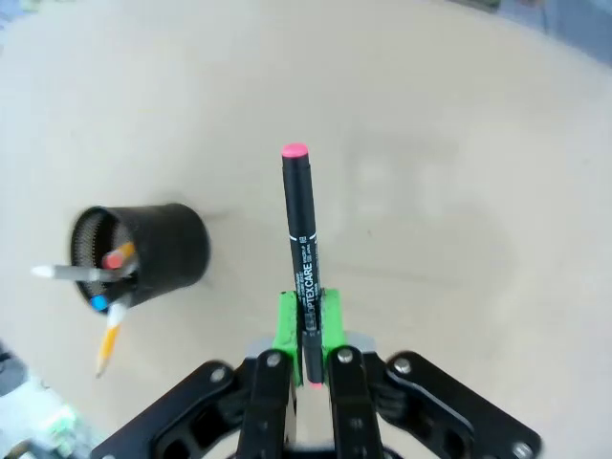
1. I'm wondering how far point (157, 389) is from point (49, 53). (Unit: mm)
470 millimeters
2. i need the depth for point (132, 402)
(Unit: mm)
360 millimeters, roughly.
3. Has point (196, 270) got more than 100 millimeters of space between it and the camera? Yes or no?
Yes.
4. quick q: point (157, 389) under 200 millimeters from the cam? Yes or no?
No.
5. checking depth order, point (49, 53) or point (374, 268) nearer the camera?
Point (374, 268), by the look of it.
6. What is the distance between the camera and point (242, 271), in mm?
Roughly 299 millimeters.
